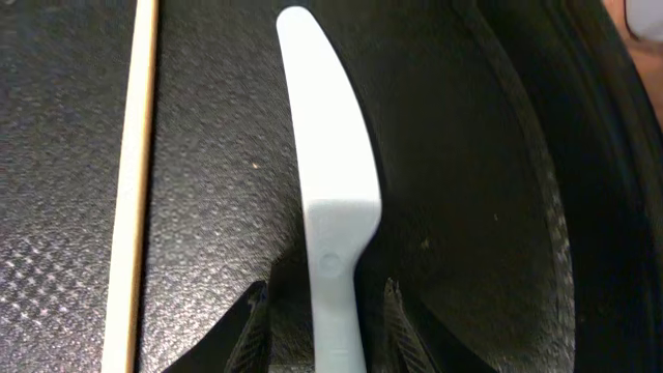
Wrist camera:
1. Ignoring left-right and up-down, how far ahead of the fingers along the gripper's pointing direction is the pale-blue flat utensil (centimeters)?
~1.9 cm
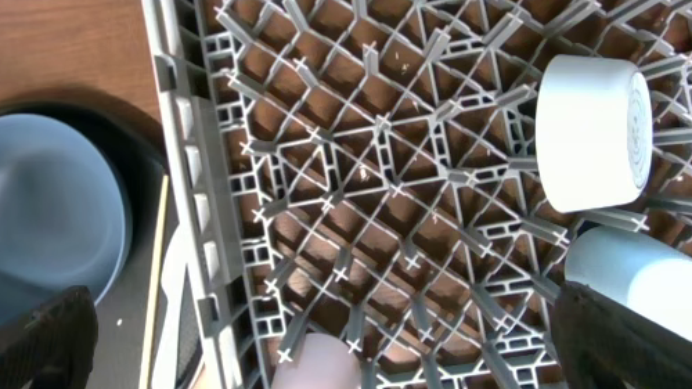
2. Ignoring left-right and up-down, how far ahead of the fingers along the gripper's pointing direction is the rack located at 392,170 (centimeters)?
~28.6 cm
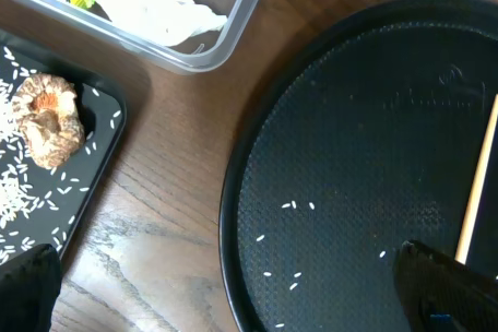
3. Ignoring left-right and up-down, how far ahead of the fingers along the gripper's pointing direction is the biscuit (centimeters)?
~14.8 cm
